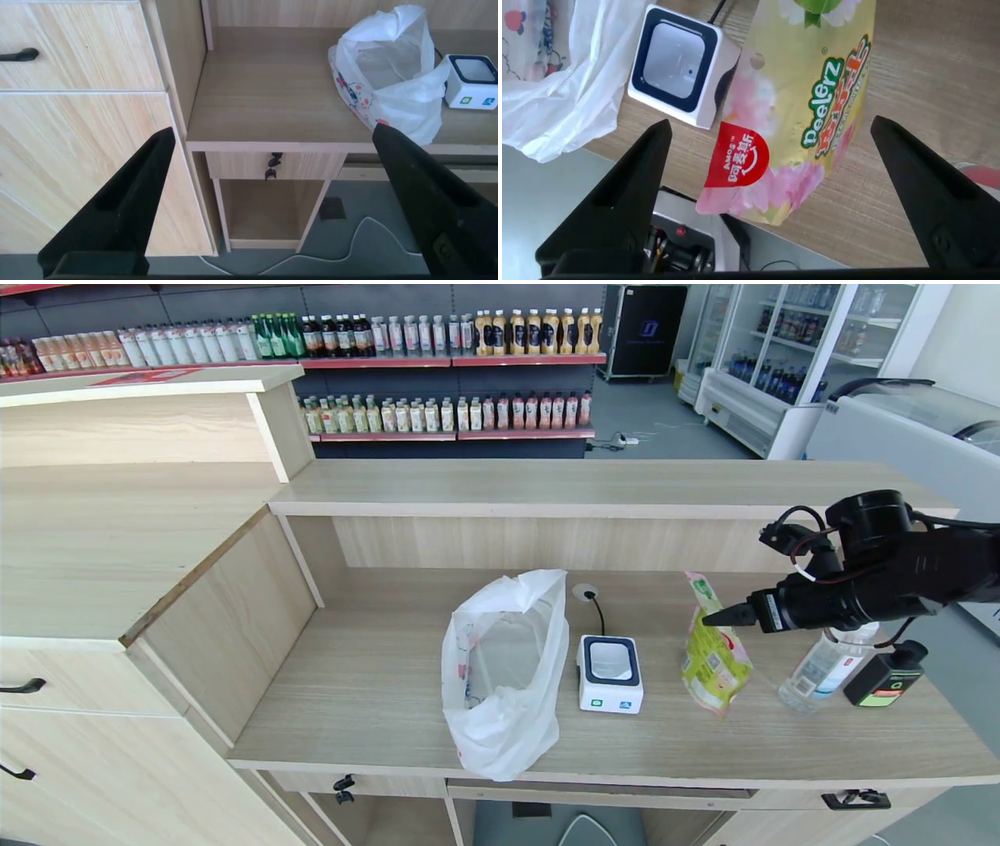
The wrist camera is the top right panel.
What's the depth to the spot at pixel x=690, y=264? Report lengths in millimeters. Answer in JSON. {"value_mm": 947}
